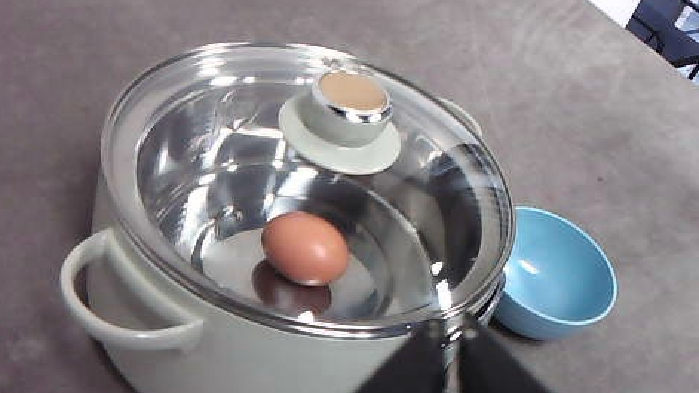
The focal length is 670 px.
If the robot must leave behind whichever item appears nearer the bottom of the photo, which of the lid at (224, 138) or the egg at (303, 245) does it take?
(a) the egg
(b) the lid
b
Say someone nudges the lid at (224, 138) straight toward the middle of the picture. Would it slide left or right?
(a) right
(b) left
a
Relative to the lid at (224, 138), which way, left or right in the camera view, is the gripper's sideways misalignment?
(a) right
(b) left
a
Which direction, left or right, do you sweep the egg at (303, 245) to get it closer to the gripper, as the camera sees it?
(a) left
(b) right
b
